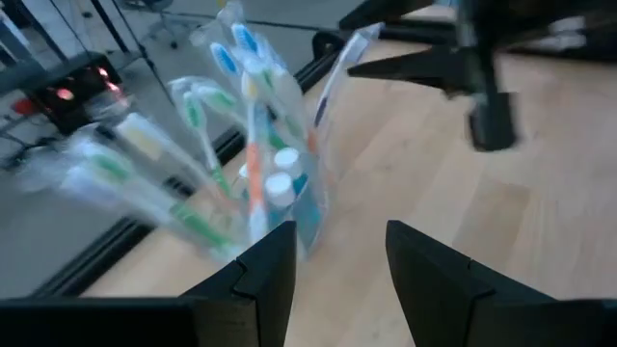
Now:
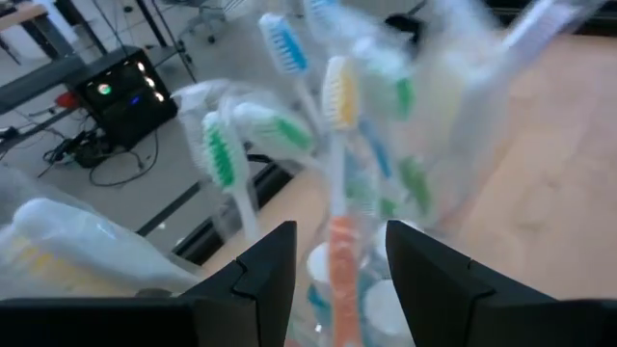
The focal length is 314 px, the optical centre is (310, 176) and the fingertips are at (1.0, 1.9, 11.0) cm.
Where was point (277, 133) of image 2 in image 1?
[217, 99]
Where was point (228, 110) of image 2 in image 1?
[195, 89]
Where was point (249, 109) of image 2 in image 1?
[204, 88]
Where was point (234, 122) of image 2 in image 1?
[198, 95]
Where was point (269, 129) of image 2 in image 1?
[214, 97]
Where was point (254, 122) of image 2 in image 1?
[207, 94]
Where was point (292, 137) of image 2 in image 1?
[225, 101]
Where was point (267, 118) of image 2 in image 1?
[213, 92]
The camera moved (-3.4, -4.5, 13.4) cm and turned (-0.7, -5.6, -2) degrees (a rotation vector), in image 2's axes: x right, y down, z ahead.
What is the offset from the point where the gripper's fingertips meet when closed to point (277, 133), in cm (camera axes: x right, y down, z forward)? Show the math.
In image 1: (217, 99)
Lens distortion: small, but there's too little parallax to triangulate reliably
Estimated depth ≈ 11.5 cm
Right of the camera = (x − centre x) × depth ÷ focal length = (277 − 310) × 11.5 ÷ 314 = -1.2 cm
Down from the camera = (y − centre y) × depth ÷ focal length = (133 − 176) × 11.5 ÷ 314 = -1.6 cm
From the fingertips = (right, down, depth) − fingertips = (-1.2, -1.6, 11.5) − (1.0, 1.9, 11.0) = (-2.2, -3.5, 0.5) cm
If I closed now, would that point be between the fingertips? no
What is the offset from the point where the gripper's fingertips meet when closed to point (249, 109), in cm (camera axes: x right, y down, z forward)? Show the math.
In image 1: (204, 88)
Lens distortion: small, but there's too little parallax to triangulate reliably
Estimated depth ≈ 11.0 cm
Right of the camera = (x − centre x) × depth ÷ focal length = (249 − 310) × 11.0 ÷ 314 = -2.1 cm
Down from the camera = (y − centre y) × depth ÷ focal length = (109 − 176) × 11.0 ÷ 314 = -2.3 cm
From the fingertips = (right, down, depth) − fingertips = (-2.1, -2.3, 11.0) − (1.0, 1.9, 11.0) = (-3.1, -4.2, 0.0) cm
If I closed now, would that point be between the fingertips? no
